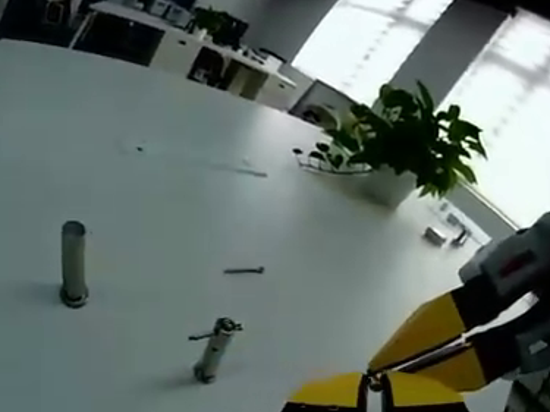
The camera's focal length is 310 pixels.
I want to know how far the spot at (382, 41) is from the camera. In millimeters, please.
3117
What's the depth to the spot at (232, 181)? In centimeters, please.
51.7
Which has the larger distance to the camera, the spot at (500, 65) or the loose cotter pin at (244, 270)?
spot at (500, 65)
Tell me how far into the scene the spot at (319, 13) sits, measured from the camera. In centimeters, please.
402.0
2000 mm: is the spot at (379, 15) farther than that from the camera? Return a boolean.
True
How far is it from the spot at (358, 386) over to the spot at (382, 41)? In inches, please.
149.3
